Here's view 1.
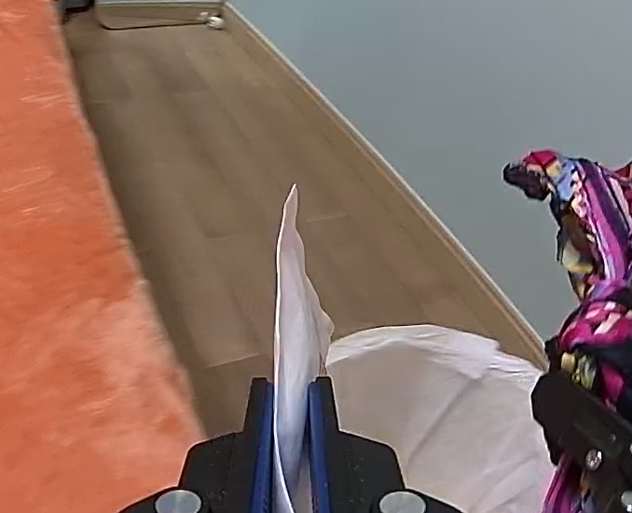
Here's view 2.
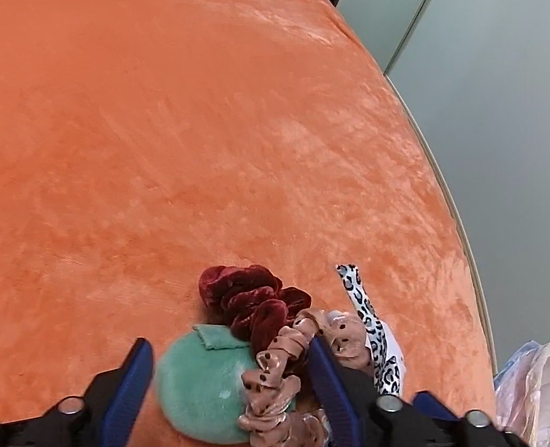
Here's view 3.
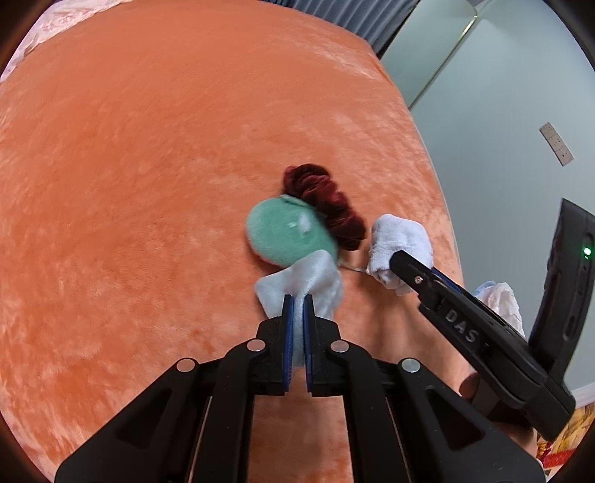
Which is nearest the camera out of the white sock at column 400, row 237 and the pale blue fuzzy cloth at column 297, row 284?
pale blue fuzzy cloth

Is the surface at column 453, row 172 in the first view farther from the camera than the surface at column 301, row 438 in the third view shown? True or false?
True.

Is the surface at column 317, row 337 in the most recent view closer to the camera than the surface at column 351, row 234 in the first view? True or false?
True.

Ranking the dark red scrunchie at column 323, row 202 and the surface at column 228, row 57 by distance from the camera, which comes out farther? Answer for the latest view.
surface at column 228, row 57

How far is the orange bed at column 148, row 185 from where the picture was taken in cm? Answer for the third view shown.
16

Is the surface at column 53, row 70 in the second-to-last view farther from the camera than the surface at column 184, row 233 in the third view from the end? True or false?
False.

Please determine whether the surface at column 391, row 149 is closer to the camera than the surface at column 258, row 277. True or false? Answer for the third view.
False.

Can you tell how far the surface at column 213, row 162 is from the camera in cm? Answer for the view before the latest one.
25

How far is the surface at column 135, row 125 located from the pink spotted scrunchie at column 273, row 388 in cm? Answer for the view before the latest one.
22

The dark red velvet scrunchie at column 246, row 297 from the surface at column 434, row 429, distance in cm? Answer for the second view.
10

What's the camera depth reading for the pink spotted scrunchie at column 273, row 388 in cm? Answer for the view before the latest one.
11

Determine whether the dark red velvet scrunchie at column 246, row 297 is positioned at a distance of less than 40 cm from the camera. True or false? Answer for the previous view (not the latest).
True.

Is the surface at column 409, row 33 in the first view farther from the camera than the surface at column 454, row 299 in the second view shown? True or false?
True.

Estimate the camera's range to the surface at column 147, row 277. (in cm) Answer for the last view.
14

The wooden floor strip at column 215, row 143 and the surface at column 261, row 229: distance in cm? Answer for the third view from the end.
33

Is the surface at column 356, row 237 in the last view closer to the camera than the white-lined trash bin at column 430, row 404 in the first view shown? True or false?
True.

